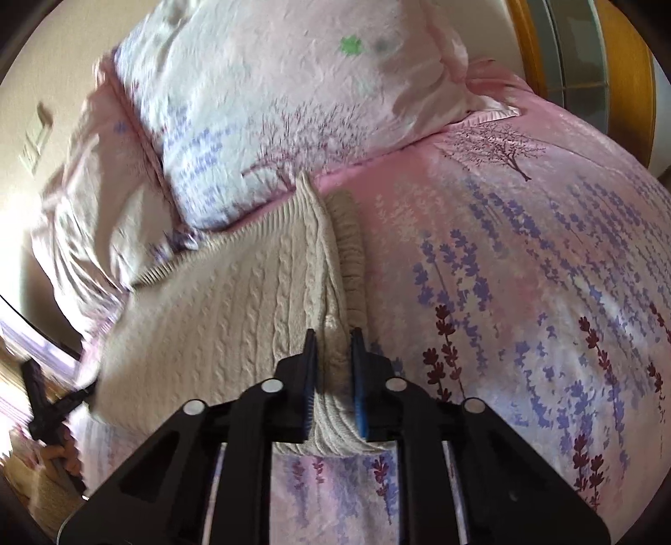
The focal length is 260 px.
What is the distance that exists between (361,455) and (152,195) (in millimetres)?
382

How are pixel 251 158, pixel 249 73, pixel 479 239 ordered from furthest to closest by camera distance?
pixel 251 158
pixel 249 73
pixel 479 239

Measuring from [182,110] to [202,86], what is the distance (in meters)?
0.041

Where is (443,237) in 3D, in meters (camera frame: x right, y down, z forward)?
(0.077, -0.025, 0.168)

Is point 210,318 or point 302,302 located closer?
point 302,302

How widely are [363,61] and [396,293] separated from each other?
0.213m

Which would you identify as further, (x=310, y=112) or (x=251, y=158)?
(x=251, y=158)

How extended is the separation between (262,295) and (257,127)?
171 mm

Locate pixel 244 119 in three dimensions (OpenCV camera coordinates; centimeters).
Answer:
(-9.2, -15.8, 21.8)

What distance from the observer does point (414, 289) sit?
157 mm

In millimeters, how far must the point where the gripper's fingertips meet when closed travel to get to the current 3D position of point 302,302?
48

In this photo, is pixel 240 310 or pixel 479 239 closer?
pixel 479 239

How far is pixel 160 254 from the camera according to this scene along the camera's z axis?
12.28 inches

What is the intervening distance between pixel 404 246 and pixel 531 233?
0.095 m

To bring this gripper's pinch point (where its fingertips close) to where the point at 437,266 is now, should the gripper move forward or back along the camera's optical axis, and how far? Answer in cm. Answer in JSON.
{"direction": "forward", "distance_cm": 2.9}

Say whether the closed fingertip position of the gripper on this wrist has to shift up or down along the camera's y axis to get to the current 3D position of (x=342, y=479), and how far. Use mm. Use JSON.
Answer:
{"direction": "down", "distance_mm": 73}

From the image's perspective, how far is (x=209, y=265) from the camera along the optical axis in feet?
0.890

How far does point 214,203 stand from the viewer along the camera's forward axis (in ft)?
0.933

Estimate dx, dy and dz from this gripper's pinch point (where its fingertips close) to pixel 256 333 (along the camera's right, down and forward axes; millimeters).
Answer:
(-56, 5, 42)

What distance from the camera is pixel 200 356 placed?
0.605 ft

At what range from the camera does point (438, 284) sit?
5.93 inches

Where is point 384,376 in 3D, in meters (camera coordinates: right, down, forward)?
(0.017, 0.036, 0.083)

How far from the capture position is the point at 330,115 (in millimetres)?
215

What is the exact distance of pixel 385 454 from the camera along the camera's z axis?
0.107 metres

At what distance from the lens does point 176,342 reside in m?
0.212

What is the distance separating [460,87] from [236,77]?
0.268 meters

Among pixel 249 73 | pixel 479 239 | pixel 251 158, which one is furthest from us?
pixel 251 158
